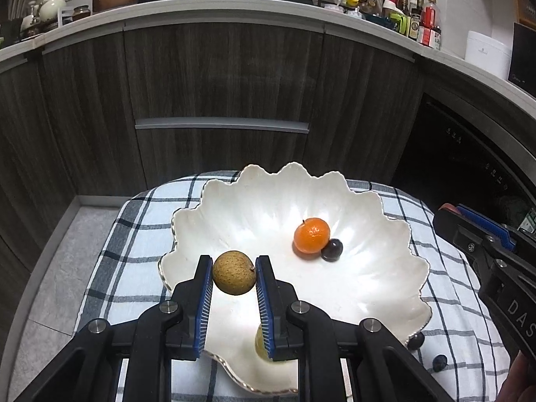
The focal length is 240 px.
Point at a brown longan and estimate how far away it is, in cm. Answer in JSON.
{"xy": [234, 272], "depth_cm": 10.4}
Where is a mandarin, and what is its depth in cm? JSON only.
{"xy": [311, 238], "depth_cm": 26.0}
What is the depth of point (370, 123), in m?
0.712
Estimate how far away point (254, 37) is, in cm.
55.3
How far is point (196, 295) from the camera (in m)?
0.082
